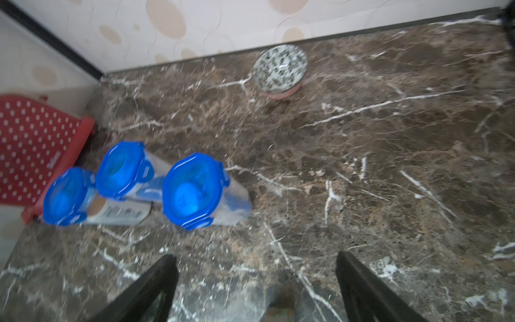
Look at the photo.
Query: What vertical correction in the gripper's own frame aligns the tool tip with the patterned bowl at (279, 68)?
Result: Up 78 millimetres
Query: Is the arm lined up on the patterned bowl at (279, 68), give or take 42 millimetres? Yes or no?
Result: No
